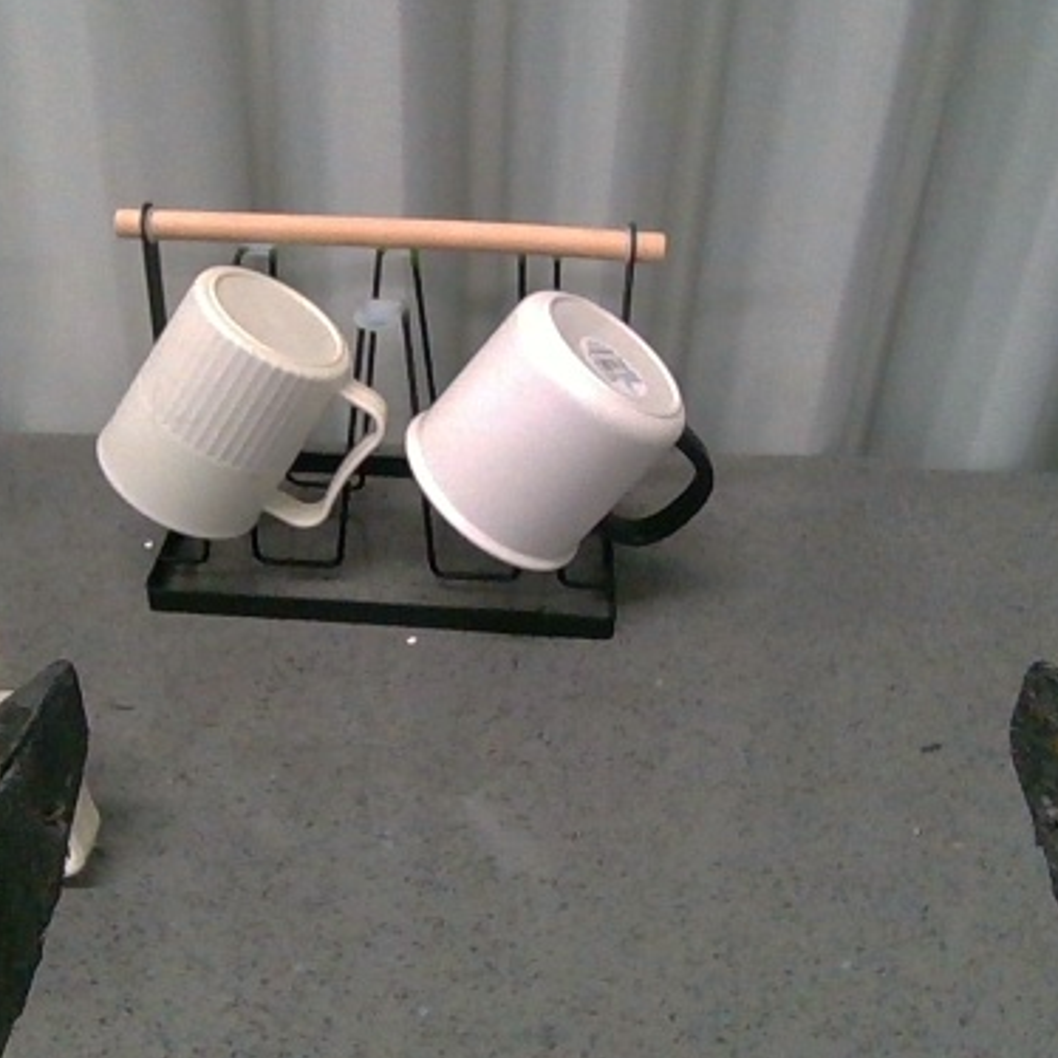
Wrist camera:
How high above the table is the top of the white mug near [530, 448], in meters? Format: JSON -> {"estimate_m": 0.162}
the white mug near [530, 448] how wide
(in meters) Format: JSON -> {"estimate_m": 0.114}
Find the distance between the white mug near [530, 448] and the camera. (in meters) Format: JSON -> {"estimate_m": 0.454}
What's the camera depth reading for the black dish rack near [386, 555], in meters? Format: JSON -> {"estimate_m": 0.587}
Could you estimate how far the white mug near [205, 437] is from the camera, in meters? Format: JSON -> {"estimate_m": 0.473}
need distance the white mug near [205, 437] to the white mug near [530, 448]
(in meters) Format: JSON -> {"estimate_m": 0.136}
